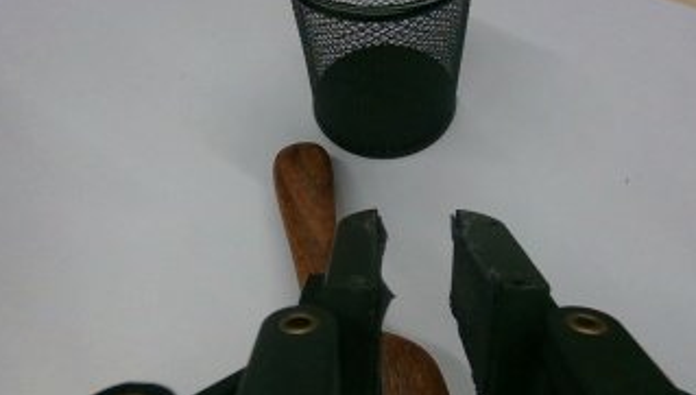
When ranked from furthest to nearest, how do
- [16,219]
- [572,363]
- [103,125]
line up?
[103,125] → [16,219] → [572,363]

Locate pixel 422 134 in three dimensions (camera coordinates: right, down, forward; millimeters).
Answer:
(40, -33, 252)

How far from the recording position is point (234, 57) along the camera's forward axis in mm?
310

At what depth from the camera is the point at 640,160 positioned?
0.245 metres

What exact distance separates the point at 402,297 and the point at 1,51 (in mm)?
315

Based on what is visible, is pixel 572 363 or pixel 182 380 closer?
pixel 572 363

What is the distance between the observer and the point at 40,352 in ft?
0.737

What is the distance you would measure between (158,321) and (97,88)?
165mm

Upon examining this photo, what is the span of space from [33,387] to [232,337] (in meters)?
0.090

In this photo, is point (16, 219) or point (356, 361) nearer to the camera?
point (356, 361)

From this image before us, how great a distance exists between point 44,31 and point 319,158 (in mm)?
235

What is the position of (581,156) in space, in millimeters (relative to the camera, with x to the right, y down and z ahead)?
(126, -22, 250)

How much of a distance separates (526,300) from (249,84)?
258 mm

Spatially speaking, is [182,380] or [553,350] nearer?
[553,350]

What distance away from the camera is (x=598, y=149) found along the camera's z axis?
0.823ft

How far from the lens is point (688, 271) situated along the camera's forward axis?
8.36 inches

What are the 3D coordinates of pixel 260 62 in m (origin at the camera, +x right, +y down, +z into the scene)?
(-0.054, -0.085, 0.307)

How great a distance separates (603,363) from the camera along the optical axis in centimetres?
5.9

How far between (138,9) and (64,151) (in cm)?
12.0

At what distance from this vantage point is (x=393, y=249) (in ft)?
0.764

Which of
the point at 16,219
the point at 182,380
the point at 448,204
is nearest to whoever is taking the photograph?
the point at 182,380

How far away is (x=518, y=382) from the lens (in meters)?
0.073

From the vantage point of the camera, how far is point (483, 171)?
25.1 centimetres
